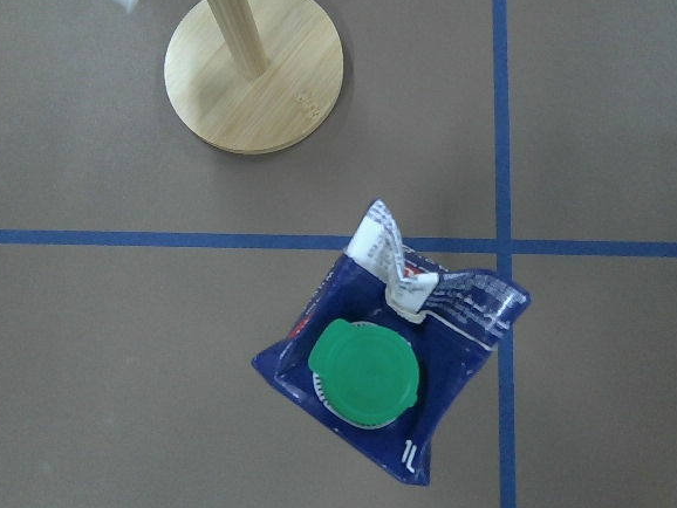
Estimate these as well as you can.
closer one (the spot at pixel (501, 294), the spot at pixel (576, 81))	The spot at pixel (501, 294)
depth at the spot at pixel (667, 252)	36 cm
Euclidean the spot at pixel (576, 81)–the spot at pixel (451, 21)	10 cm
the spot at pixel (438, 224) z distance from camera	37 cm
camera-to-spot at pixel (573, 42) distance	38 cm
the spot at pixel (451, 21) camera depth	39 cm
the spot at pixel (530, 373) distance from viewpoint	35 cm
